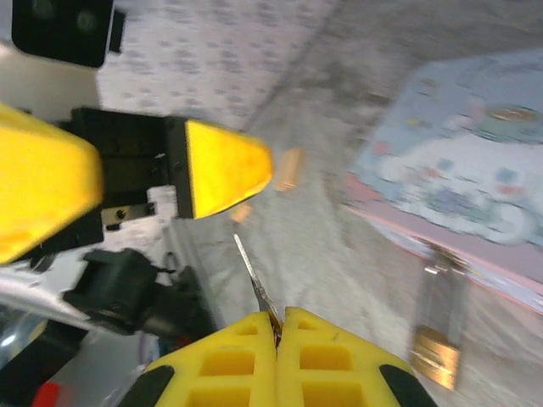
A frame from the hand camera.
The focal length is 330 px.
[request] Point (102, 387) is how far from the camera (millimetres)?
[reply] 529
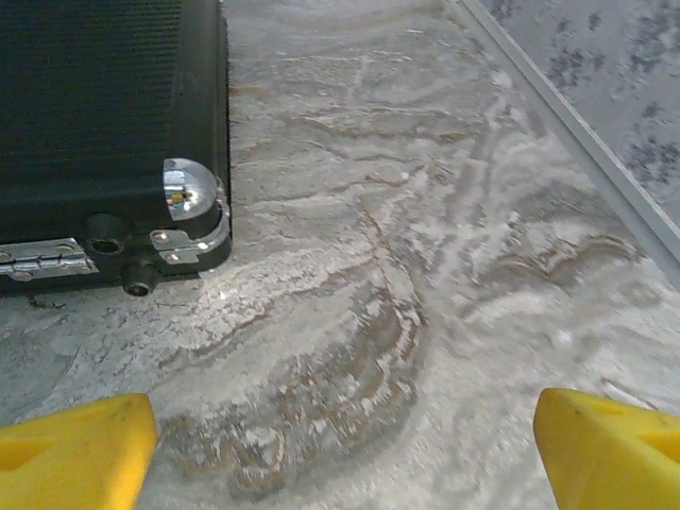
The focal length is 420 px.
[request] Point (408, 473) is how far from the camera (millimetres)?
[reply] 153
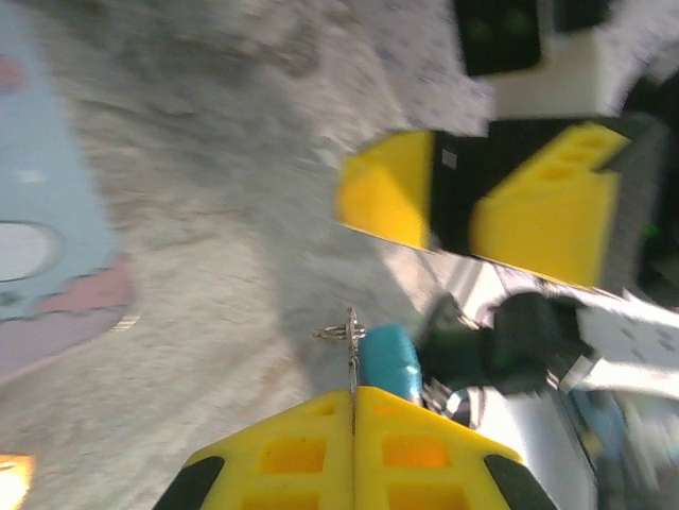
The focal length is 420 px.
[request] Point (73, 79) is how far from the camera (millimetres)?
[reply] 234
